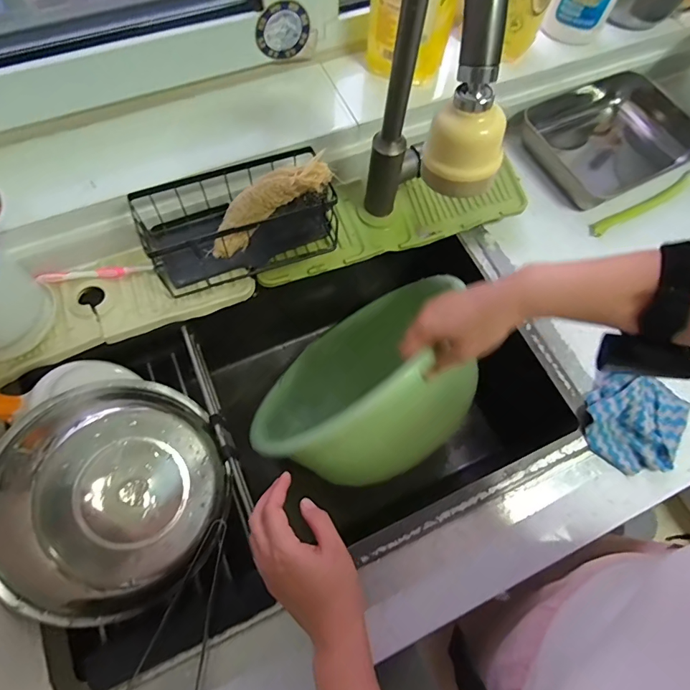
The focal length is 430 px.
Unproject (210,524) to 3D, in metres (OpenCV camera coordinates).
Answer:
(-0.145, 0.193, 0.460)

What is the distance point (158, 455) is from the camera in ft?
1.447

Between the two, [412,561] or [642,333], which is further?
[412,561]

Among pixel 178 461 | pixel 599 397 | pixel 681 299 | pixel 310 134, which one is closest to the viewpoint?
pixel 681 299

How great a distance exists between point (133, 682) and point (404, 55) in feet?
2.136

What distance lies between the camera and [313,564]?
14.53 inches

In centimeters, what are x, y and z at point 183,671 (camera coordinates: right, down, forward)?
(-15.7, 31.9, 41.8)

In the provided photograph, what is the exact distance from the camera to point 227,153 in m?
0.652

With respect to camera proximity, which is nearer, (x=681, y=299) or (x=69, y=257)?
(x=681, y=299)

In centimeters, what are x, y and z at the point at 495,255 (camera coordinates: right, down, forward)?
(21.7, -12.8, 61.5)

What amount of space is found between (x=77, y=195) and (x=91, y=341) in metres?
0.263

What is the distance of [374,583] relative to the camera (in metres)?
0.442

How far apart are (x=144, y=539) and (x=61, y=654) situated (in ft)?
0.440

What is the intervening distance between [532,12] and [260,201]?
466mm

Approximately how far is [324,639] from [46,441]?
0.346 metres

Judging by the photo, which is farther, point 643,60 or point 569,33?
point 643,60

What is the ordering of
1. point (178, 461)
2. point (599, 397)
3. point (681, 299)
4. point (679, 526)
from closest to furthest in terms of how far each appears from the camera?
1. point (681, 299)
2. point (178, 461)
3. point (599, 397)
4. point (679, 526)

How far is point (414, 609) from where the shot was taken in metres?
0.444

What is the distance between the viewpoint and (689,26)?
0.702 metres

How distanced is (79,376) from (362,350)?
0.368 meters

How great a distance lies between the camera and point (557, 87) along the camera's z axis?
2.231 feet

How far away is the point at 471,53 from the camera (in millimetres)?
240

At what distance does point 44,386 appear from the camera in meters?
0.479
